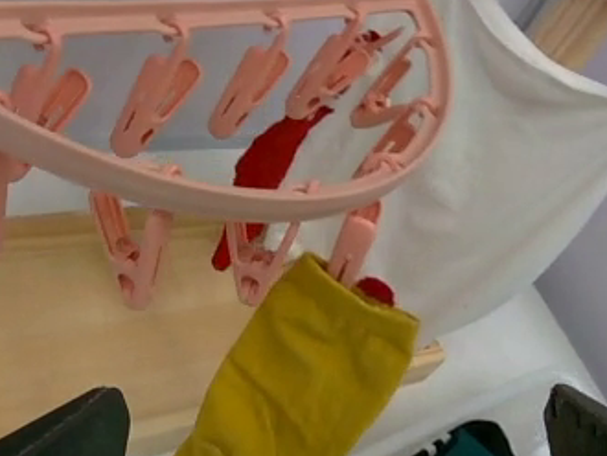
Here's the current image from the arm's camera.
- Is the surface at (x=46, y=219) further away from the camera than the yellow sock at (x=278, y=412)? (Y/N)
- Y
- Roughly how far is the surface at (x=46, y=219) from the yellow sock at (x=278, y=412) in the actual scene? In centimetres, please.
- Roughly 40.1 cm in a straight line.
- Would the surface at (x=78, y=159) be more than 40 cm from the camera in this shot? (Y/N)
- N
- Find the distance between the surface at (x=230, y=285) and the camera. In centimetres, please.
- About 75.9 cm from the camera.
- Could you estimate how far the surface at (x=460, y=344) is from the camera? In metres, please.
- Maybe 0.837 m.
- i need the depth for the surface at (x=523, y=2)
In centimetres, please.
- The camera is 94.6 cm from the surface at (x=523, y=2).
